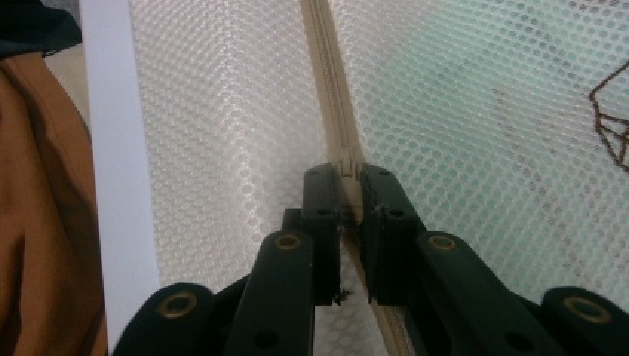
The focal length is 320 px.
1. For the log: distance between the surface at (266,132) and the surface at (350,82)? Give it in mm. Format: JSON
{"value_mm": 39}
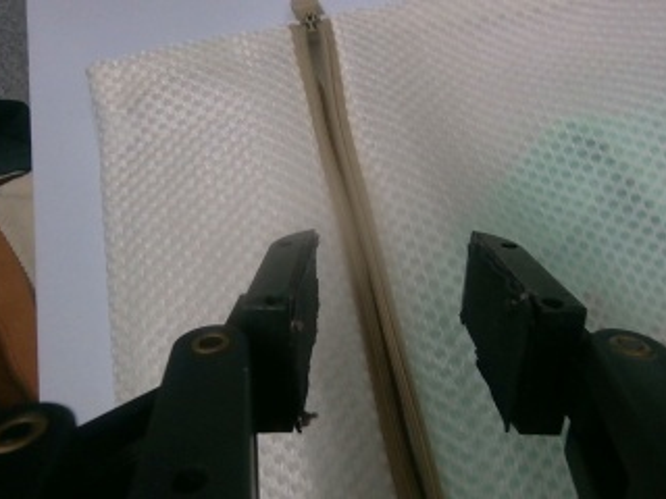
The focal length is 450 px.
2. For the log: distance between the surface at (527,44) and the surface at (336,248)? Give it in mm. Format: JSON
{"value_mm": 104}
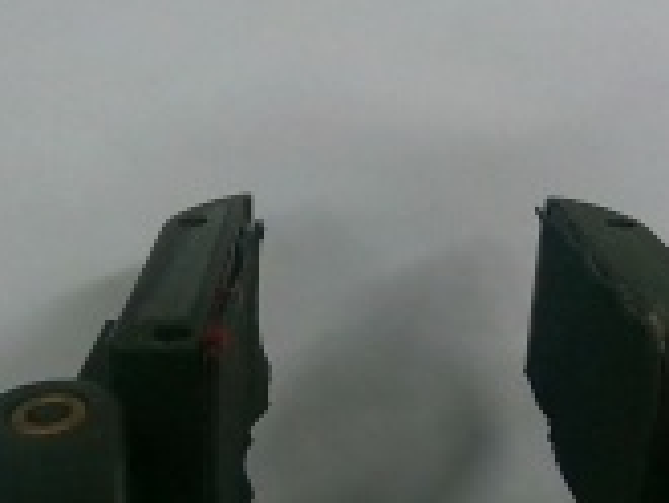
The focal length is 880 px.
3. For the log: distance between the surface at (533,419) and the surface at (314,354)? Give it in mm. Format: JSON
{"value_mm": 31}
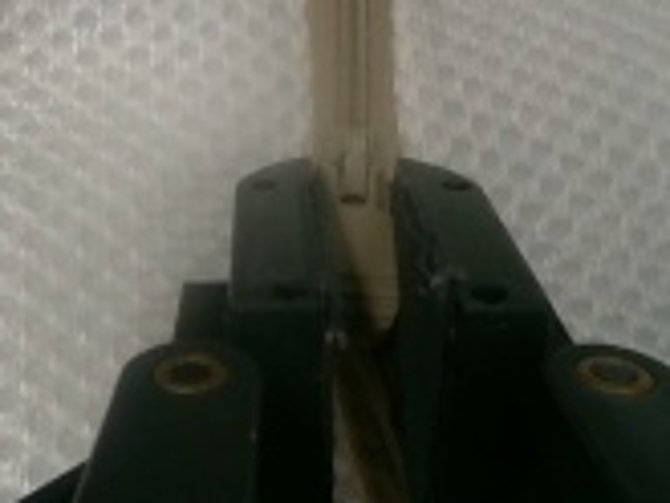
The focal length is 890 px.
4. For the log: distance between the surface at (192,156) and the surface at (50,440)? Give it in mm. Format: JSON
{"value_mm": 42}
